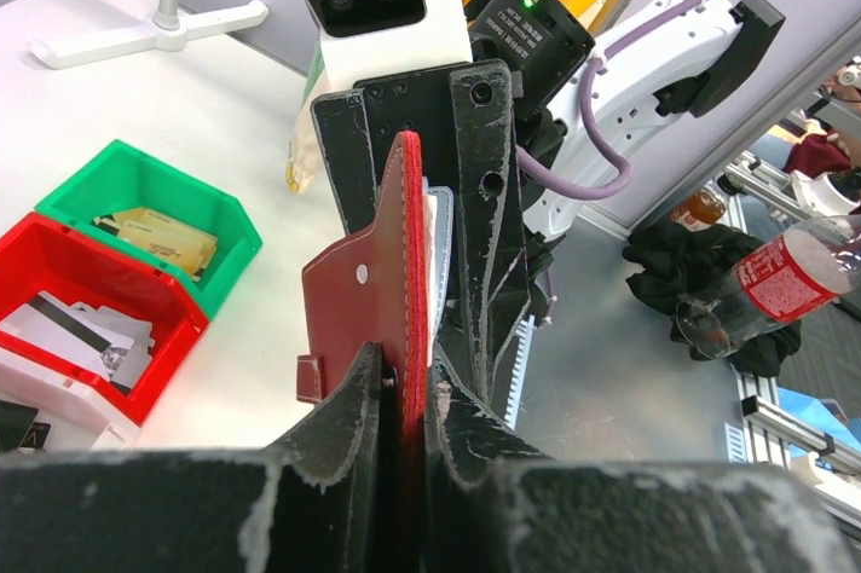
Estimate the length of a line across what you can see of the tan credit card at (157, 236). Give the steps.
Real size ≈ 9.1 cm
Edge pixels: (126, 221), (202, 259)
Size in pixels = sqrt((202 - 126)^2 + (259 - 221)^2) = 85 px
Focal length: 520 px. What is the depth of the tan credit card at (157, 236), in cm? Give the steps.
Depth = focal length * real size / size in pixels = 520 * 9.1 / 85 = 55.7 cm
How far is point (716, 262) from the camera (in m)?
0.859
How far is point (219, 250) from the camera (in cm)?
59.4
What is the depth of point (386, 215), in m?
0.128
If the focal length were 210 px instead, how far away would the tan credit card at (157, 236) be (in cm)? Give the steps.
Depth = focal length * real size / size in pixels = 210 * 9.1 / 85 = 22.5 cm
